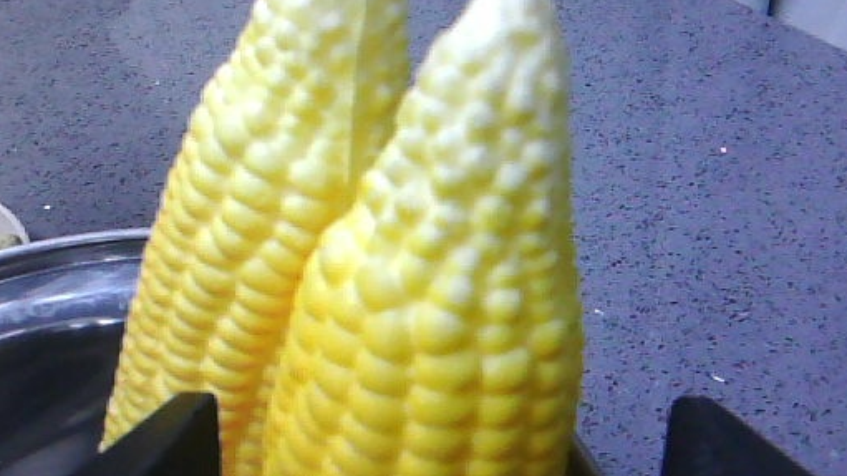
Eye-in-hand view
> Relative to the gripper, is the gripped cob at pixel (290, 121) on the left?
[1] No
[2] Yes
[2]
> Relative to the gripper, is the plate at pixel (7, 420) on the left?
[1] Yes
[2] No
[1]
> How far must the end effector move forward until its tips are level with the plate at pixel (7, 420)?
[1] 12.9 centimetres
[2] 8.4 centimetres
[2]
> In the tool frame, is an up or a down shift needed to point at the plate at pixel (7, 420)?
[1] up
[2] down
[2]
